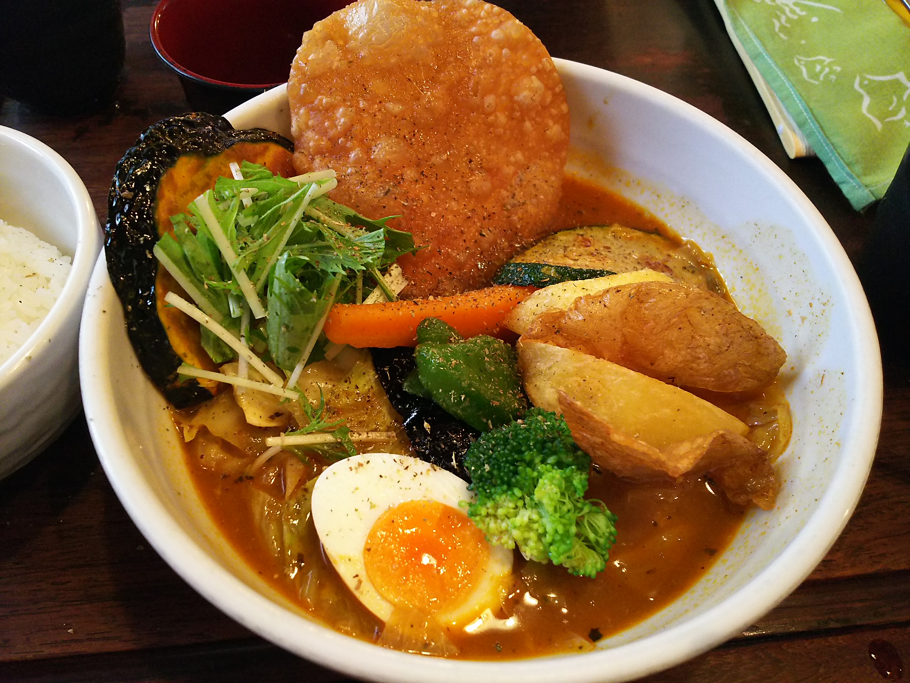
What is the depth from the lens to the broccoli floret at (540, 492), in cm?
18.0
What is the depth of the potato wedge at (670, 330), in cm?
20.8
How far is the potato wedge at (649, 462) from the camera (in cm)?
19.3
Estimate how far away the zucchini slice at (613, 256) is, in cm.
23.3
